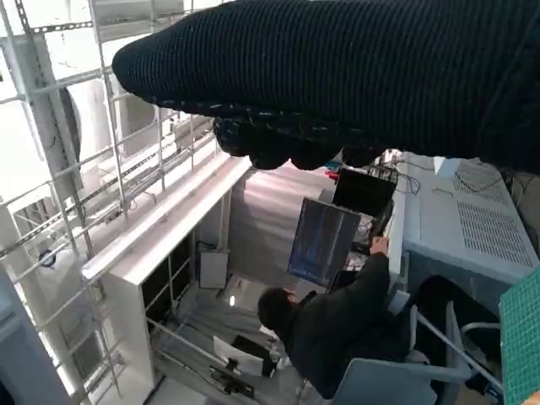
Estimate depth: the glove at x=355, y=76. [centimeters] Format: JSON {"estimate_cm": 6.0}
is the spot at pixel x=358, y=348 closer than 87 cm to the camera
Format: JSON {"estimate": false}
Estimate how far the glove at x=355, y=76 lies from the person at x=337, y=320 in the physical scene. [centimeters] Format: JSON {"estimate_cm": 118.1}
